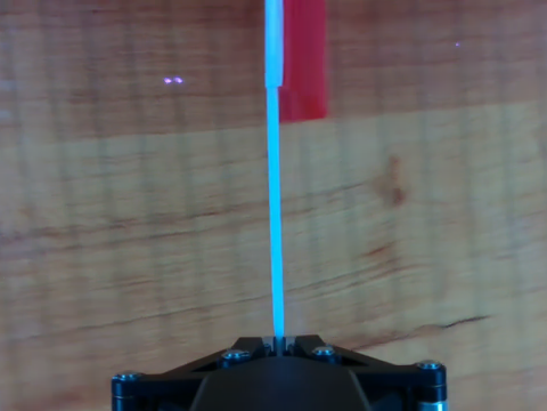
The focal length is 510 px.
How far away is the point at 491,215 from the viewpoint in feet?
1.682

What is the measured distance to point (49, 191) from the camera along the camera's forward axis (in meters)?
0.519

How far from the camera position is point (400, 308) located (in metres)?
0.522

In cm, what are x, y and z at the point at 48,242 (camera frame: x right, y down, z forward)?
(-22.6, 3.7, 52.3)

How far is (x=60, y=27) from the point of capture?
50.8 centimetres

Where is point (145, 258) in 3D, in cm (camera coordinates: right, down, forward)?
(-13.0, 5.4, 52.2)

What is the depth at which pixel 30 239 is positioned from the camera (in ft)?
1.714

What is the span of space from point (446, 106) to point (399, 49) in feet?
0.237

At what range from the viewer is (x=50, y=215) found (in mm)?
521

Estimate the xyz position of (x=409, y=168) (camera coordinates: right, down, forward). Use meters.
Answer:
(0.136, -0.037, 0.511)

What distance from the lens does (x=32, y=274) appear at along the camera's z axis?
525 millimetres

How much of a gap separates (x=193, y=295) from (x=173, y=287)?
0.070 feet

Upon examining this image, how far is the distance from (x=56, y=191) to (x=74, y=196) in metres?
0.019

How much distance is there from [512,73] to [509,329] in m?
0.255

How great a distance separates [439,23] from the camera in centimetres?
50.1

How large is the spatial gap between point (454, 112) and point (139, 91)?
0.310m

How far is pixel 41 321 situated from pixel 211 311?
6.80 inches

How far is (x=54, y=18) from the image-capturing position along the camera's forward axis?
50.8cm
